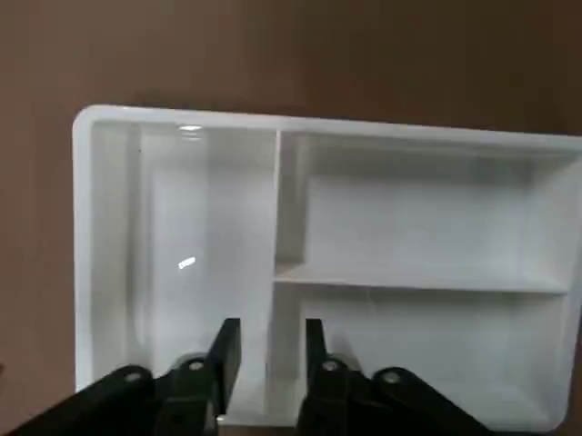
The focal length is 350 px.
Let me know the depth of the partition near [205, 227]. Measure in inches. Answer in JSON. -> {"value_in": 7.4}
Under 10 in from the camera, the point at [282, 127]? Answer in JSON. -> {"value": true}
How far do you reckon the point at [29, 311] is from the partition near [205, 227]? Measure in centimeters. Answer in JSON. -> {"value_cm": 10.7}
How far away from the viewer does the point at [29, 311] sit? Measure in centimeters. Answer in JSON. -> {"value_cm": 19.0}
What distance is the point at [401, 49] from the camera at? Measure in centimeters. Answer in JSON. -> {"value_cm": 18.3}
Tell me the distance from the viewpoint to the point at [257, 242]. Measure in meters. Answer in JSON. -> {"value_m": 0.190}
